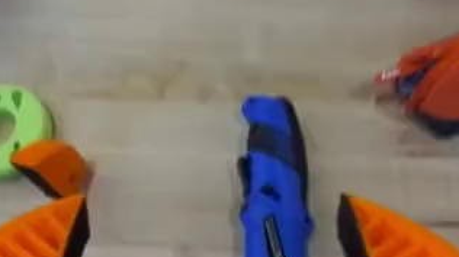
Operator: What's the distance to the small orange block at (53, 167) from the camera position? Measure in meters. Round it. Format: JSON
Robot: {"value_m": 0.39}
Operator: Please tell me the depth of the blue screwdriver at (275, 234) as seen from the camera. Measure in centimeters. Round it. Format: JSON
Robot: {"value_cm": 39}
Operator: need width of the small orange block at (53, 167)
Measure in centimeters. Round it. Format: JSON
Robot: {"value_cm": 4}
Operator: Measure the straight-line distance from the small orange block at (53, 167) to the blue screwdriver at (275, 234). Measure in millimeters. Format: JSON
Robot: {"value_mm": 171}
